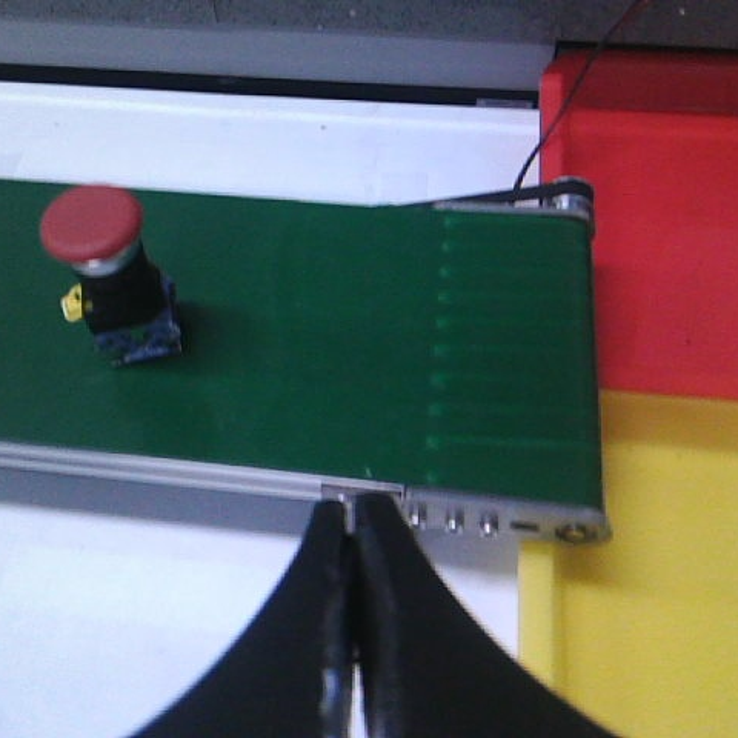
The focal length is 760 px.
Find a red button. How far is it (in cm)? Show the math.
Location: (91, 222)
Endpoints: (40, 223), (140, 223)
Size in the image = 140 − 40 = 100 px
True size ≈ 3.8 cm
Depth = focal length × true size / size in the image = 760 × 3.8 / 100 = 28.9 cm
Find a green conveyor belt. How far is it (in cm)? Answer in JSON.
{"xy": [388, 345], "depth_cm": 34.0}
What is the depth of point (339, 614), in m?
0.08
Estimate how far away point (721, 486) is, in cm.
36.3
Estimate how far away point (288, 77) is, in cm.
54.3
